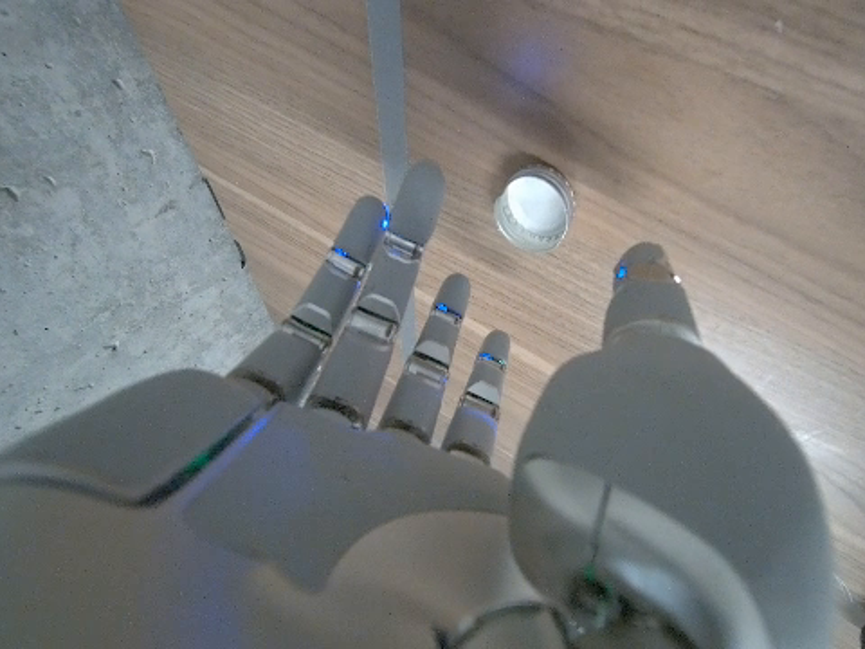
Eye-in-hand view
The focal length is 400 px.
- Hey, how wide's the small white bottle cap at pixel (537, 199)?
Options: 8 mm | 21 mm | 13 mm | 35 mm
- 35 mm
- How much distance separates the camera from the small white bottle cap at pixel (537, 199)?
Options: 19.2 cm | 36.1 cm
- 19.2 cm
